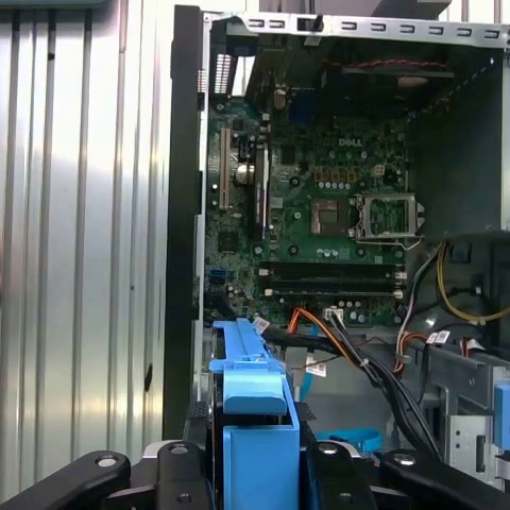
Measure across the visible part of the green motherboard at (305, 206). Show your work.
Physical size ≈ 19.6 cm
Edges: (303, 305), (308, 125)
Apparent size = sqrt((308 - 303)^2 + (305 - 125)^2) = 180 px
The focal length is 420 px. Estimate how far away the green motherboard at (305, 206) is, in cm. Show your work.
Distance = focal length * physical size / apparent size = 420 * 19.6 / 180 = 45.7 cm
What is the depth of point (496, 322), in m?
0.455
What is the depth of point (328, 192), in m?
0.461
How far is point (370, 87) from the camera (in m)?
0.349
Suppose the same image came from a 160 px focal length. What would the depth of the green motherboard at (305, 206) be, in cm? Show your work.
Distance = focal length * physical size / apparent size = 160 * 19.6 / 180 = 17.4 cm
